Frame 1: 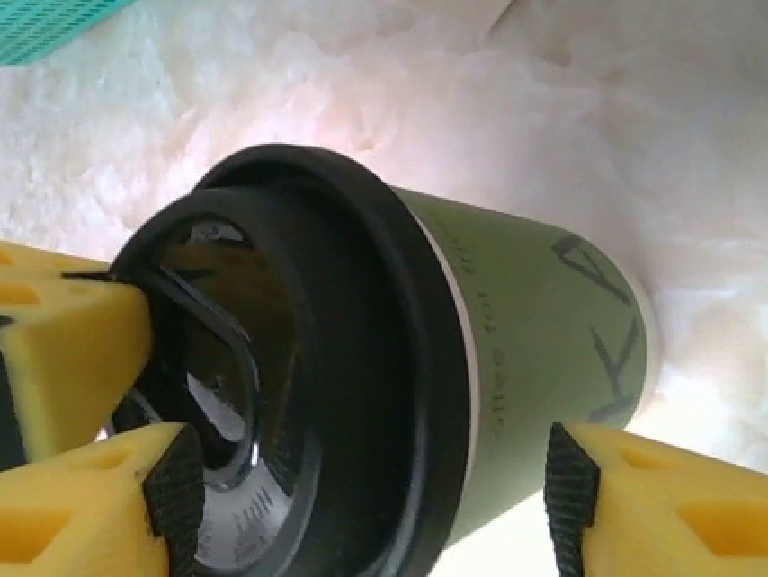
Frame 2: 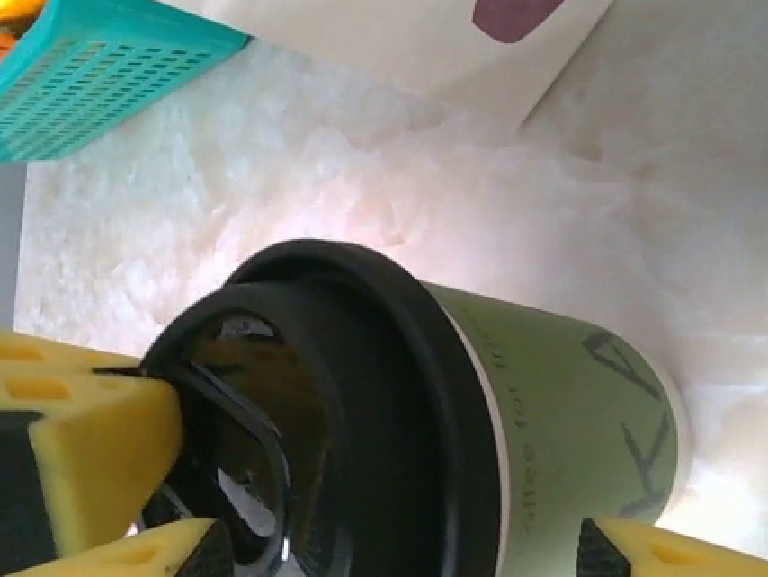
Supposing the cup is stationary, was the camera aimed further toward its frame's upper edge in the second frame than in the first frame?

Yes

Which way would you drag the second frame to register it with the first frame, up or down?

Up

